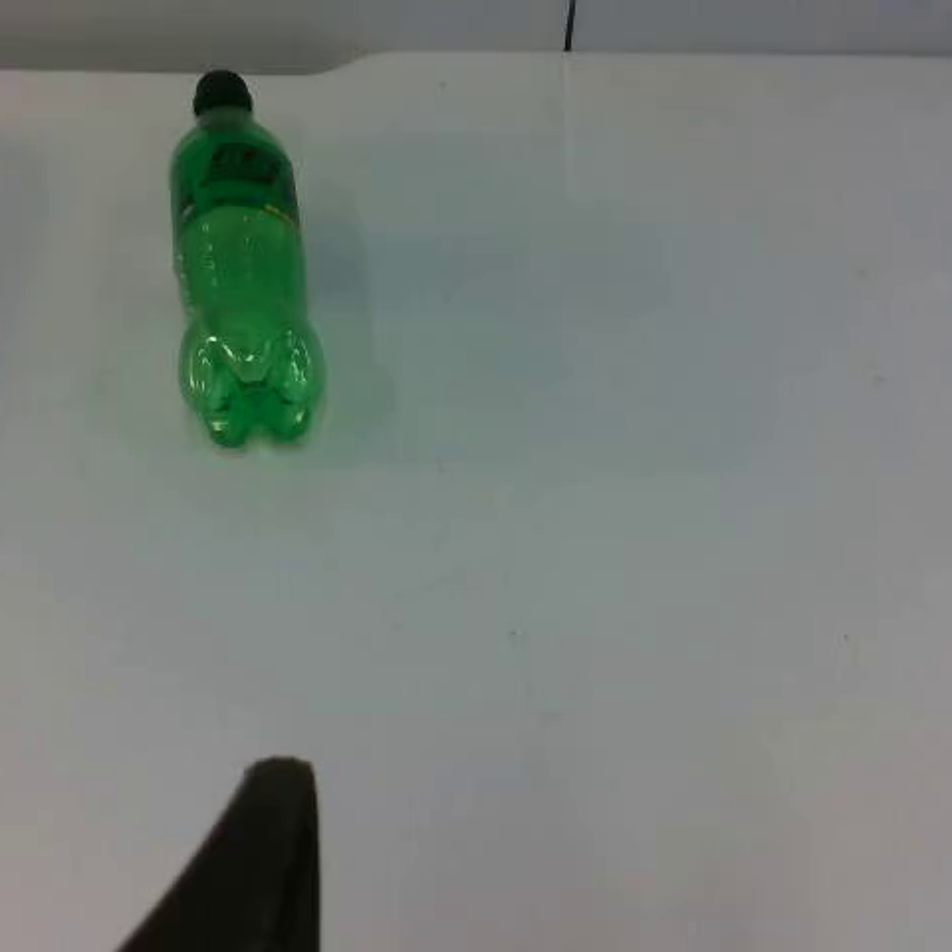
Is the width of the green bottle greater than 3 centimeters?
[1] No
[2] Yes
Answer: 2
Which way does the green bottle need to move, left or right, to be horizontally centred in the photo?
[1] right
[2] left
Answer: 1
